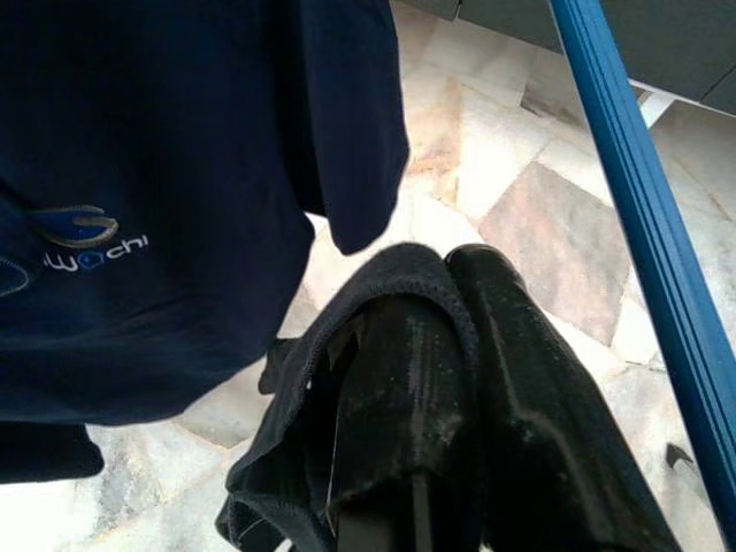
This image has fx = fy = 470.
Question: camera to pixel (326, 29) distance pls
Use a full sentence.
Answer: In this image, the depth of pixel (326, 29) is roughly 7 inches.

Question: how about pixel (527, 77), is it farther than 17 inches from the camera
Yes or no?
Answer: Yes.

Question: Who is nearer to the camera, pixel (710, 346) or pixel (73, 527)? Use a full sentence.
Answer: Between pixel (710, 346) and pixel (73, 527), the one closer to the camera is pixel (710, 346).

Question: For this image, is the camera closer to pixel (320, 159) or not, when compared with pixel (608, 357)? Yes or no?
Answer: Yes.

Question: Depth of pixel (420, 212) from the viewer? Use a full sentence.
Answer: Pixel (420, 212) lies at roughly 33 inches from the camera.

